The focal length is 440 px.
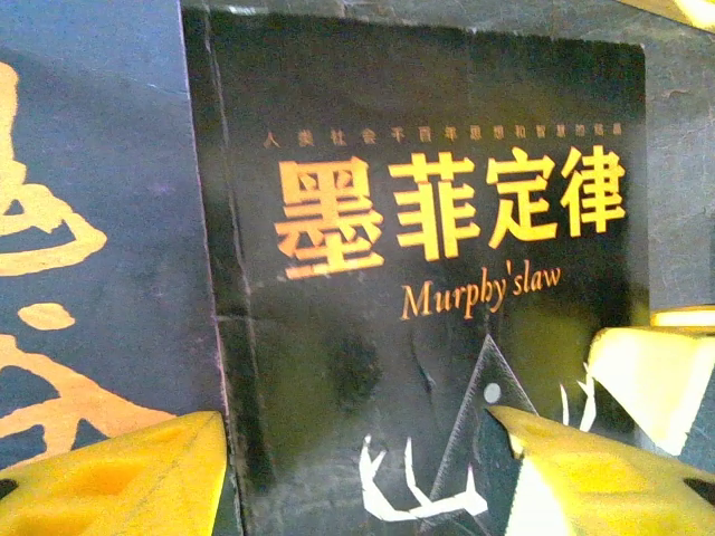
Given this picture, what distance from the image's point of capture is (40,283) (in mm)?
95

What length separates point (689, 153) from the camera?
184 mm

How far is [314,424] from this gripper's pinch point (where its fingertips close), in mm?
19

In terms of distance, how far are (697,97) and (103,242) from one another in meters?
0.23

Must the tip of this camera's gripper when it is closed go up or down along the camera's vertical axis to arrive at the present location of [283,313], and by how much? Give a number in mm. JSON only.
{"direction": "up", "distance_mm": 24}

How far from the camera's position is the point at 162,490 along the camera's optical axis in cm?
6.3

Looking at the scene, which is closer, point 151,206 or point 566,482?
point 566,482

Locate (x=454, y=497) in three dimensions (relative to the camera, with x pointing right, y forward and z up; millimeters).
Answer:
(29, 126, -66)

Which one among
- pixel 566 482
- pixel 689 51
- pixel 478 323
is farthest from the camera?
pixel 689 51

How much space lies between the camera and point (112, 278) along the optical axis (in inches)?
3.95

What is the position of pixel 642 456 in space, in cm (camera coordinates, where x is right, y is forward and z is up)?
(4.6, 6.8, -2.9)

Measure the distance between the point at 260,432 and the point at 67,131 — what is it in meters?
0.08

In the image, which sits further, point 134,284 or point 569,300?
point 569,300

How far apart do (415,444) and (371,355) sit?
0.096 ft

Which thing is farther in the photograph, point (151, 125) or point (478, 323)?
point (478, 323)

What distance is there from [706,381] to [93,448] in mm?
142

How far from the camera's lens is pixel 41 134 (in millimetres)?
93

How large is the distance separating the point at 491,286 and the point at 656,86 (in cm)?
12.1

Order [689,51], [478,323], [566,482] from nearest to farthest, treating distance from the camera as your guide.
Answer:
[566,482], [478,323], [689,51]

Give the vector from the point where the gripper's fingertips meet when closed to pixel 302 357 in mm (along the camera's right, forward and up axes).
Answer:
(-13, 13, 13)

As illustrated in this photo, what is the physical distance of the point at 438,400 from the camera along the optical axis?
122 mm

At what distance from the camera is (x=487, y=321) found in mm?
128

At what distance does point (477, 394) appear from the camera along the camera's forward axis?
5.01 inches

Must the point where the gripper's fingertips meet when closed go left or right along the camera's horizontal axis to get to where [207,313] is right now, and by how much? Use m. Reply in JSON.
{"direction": "left", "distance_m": 0.037}

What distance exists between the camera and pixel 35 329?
95 millimetres

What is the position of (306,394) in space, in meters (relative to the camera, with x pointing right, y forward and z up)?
(-0.011, 0.107, -0.031)

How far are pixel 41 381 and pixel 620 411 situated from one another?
0.17 m
